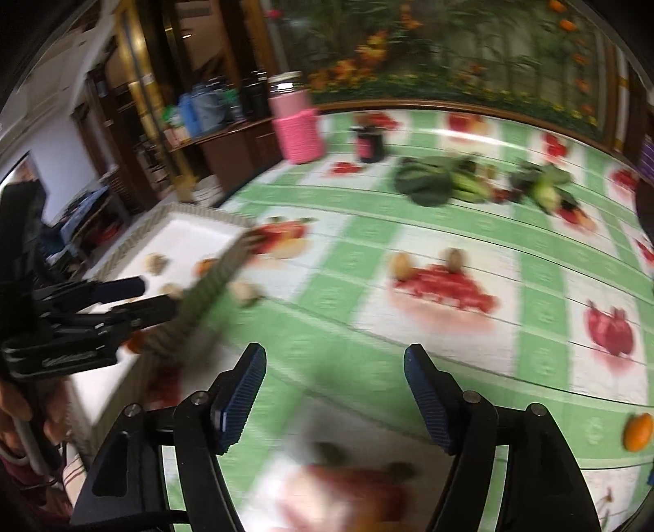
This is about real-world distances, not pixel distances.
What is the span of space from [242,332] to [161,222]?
289 mm

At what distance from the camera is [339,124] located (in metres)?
0.511

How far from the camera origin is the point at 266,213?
340 millimetres

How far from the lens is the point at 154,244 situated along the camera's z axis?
328 millimetres

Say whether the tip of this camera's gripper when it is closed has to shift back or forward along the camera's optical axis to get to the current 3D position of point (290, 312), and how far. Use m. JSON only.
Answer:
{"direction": "forward", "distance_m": 0.088}

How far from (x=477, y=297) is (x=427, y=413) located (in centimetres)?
14.3

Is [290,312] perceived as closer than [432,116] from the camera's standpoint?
Yes

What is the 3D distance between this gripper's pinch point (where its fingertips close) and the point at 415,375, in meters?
0.048

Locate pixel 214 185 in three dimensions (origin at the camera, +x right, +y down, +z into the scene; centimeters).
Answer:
(-89.8, -72.1, 164.4)

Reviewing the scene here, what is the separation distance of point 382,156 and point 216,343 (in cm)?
37.8

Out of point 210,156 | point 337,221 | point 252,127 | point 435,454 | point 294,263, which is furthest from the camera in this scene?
point 210,156

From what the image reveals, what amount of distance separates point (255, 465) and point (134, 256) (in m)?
0.366

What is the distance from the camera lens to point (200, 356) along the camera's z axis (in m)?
0.197

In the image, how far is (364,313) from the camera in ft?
0.664

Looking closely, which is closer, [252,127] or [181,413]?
[181,413]

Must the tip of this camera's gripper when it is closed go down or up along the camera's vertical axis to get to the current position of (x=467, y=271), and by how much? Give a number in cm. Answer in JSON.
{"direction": "up", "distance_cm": 4.6}

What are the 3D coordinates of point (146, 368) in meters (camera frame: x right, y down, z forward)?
(-0.173, 0.080, 0.174)

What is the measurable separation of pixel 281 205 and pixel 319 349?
0.777 feet

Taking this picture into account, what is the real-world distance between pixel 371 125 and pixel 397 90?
0.866 meters

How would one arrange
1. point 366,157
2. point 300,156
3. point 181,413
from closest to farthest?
1. point 181,413
2. point 366,157
3. point 300,156

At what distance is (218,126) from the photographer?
1.219m

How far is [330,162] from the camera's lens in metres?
0.429

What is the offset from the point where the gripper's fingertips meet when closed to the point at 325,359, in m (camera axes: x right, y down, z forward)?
(-0.008, 0.021, 0.051)

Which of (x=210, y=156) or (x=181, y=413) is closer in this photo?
(x=181, y=413)

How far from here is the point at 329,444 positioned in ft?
0.447

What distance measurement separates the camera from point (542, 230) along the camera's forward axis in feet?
0.737

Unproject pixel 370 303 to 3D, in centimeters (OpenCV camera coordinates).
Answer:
(3.0, 1.8, 20.7)
